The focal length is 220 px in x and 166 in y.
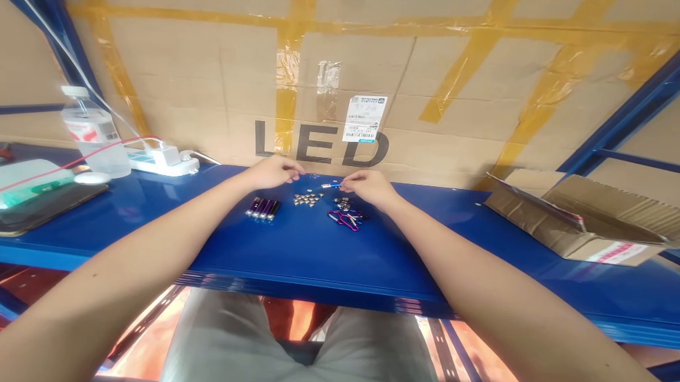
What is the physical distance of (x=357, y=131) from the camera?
0.524m

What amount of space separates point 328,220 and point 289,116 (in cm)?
33.0

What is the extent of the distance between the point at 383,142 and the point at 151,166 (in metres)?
0.546

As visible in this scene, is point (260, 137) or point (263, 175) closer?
point (263, 175)

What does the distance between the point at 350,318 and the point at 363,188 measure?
39.8cm

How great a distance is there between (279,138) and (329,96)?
16.8 cm

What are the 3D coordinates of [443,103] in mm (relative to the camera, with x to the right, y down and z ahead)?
(206, -238, 491)

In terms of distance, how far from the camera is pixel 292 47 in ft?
1.303

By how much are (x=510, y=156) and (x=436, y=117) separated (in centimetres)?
22.9

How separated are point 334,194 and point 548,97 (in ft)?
1.556

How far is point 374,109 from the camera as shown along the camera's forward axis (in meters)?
0.490

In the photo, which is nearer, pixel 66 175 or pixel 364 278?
pixel 364 278

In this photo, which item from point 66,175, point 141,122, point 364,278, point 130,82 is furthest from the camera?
point 141,122

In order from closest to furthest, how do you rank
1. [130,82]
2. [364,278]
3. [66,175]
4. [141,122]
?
1. [364,278]
2. [66,175]
3. [130,82]
4. [141,122]

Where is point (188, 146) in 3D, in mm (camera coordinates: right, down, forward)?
(-401, -157, 516)

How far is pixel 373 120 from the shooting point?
0.506 m

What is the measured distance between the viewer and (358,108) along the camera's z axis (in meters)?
0.486

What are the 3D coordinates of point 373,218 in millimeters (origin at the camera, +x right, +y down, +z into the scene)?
(56, 65, 409)

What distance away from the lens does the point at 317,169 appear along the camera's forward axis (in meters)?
0.586

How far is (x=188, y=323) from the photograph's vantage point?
1.274 ft

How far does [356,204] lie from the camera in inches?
17.56

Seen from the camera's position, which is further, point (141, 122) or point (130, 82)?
point (141, 122)

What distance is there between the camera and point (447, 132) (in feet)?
1.795
